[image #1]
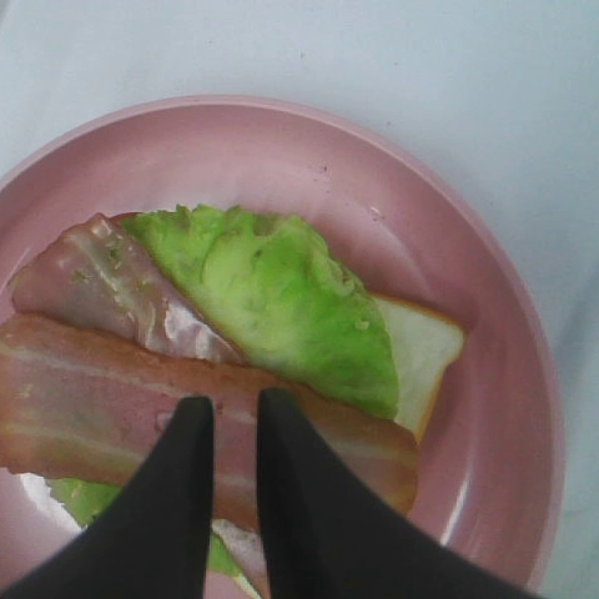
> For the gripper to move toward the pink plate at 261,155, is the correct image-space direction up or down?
up
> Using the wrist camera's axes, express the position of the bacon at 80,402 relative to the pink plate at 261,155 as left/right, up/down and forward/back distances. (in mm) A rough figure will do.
left: 57 mm, down: 80 mm, back: 23 mm
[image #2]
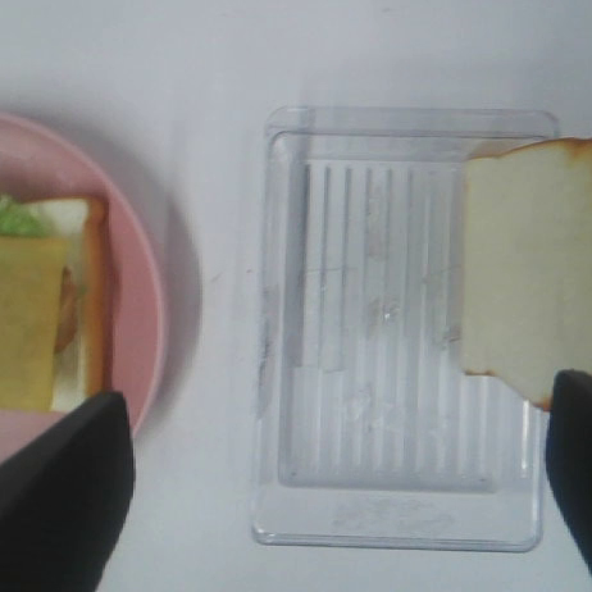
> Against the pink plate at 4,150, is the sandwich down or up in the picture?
down
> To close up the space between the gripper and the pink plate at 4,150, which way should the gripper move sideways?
left
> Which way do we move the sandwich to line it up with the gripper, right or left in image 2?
right
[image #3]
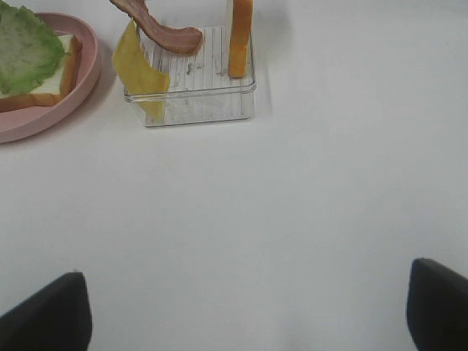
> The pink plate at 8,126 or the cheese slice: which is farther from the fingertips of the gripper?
the pink plate
